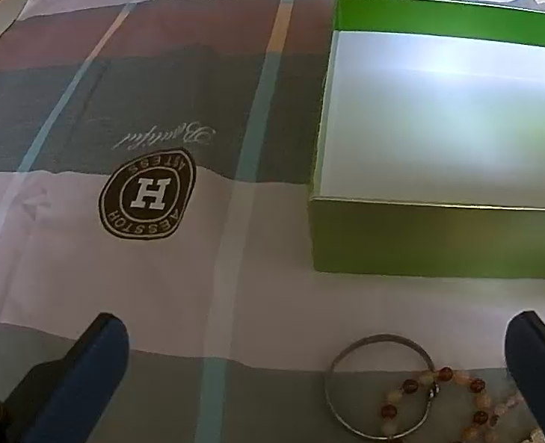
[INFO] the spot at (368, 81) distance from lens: 14.5 inches
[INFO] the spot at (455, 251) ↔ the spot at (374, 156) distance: 4.3 inches
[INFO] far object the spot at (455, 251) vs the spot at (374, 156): the spot at (374, 156)
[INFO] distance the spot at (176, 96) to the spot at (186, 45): 3.1 inches
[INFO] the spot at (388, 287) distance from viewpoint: 10.3 inches
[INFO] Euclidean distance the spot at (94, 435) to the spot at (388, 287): 7.6 inches
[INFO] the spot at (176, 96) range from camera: 15.2 inches
